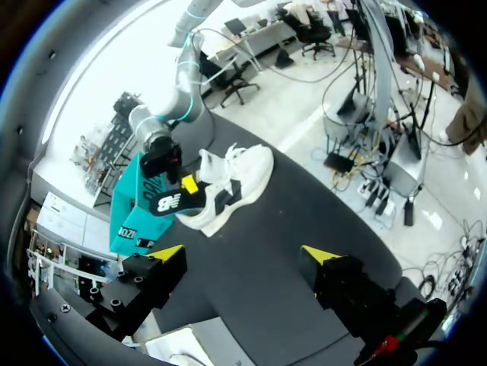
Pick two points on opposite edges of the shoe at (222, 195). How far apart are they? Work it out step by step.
Physical span ≈ 25.1 cm
Endpoints: (207, 236), (241, 148)
Span in the image = √((241 − 207)² + (236 − 148)²) = 94 px
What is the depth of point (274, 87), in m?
1.958
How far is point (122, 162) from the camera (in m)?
2.670
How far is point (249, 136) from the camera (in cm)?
52.4
